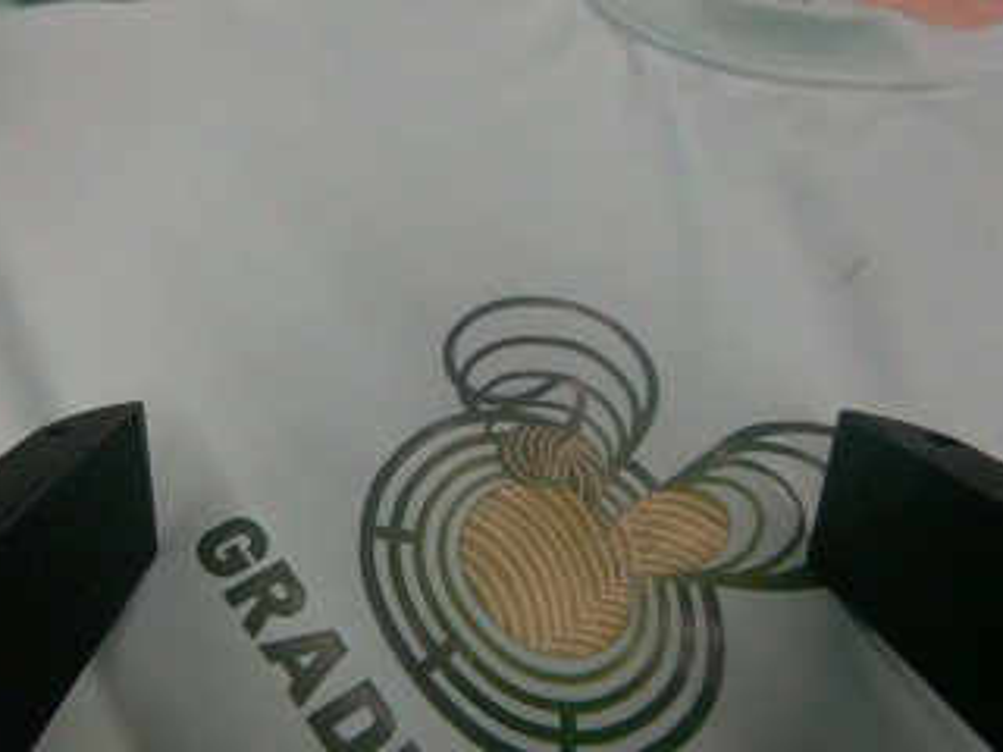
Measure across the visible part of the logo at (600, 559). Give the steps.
Physical size ≈ 5.1 cm
Opposite edges: (394, 455), (729, 625)
Apparent size = √((729 − 394)² + (625 − 455)²) = 376 px
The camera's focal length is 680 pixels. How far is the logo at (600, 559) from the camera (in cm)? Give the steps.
Depth = focal length × physical size ÷ apparent size = 680 × 5.1 ÷ 376 = 9.2 cm
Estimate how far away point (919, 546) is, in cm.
6.4
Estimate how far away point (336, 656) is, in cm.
8.8
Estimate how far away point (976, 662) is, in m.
0.06
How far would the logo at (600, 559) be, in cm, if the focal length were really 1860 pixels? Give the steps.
Depth = focal length × physical size ÷ apparent size = 1860 × 5.1 ÷ 376 = 25.2 cm
